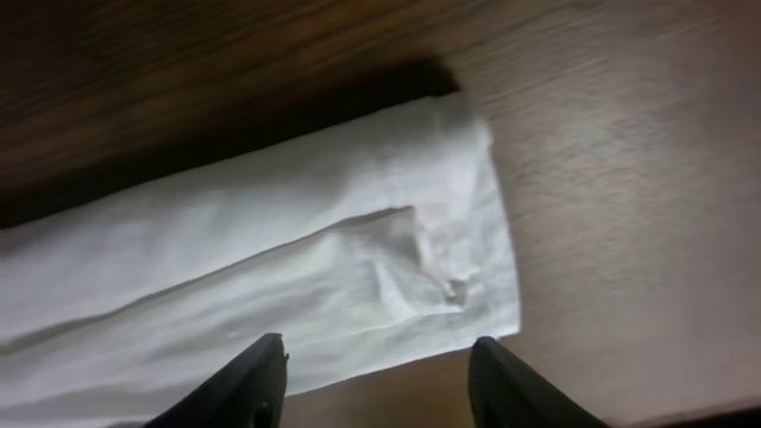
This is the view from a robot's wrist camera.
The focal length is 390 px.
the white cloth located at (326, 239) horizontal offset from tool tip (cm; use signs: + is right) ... -2.0
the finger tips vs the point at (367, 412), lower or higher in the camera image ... higher
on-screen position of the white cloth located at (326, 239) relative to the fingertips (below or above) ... above
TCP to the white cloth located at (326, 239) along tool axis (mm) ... 61
